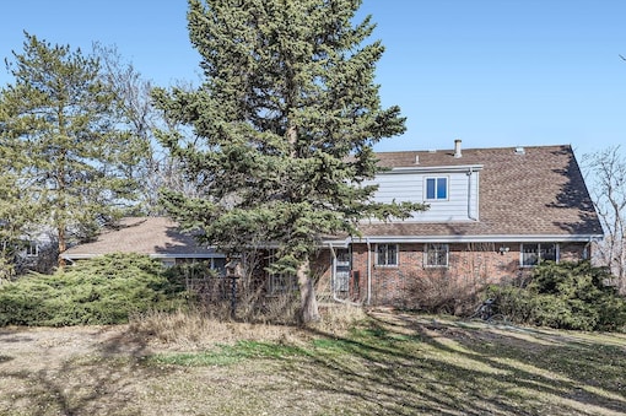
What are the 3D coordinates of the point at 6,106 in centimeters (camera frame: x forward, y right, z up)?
(2104, -1343, 446)

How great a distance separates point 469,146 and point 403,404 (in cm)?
2095

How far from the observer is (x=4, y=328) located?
42.1 feet

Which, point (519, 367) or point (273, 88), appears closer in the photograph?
point (519, 367)

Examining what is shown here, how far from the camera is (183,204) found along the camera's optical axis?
1189cm

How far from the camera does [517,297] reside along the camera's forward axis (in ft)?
47.8

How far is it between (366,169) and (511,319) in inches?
298

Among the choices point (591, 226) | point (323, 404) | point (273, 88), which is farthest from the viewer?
point (591, 226)

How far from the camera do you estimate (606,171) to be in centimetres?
3187

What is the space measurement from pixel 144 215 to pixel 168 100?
17.8m

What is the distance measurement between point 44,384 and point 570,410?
7.64 meters

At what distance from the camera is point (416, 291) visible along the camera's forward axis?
57.0 feet

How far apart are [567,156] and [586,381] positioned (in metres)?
16.4

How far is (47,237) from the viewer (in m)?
26.5

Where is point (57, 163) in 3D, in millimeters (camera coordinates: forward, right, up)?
(21184, -11443, 1955)

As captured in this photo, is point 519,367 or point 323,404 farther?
point 519,367

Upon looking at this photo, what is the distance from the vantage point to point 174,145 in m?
11.5

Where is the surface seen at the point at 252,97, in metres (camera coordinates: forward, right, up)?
(13.23, -1.72, 3.16)

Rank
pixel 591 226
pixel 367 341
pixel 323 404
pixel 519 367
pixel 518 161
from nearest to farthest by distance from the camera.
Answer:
pixel 323 404 < pixel 519 367 < pixel 367 341 < pixel 591 226 < pixel 518 161

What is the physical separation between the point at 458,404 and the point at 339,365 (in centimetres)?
277

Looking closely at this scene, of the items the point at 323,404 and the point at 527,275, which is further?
the point at 527,275

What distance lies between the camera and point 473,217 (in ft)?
61.0

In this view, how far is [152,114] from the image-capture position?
3041cm
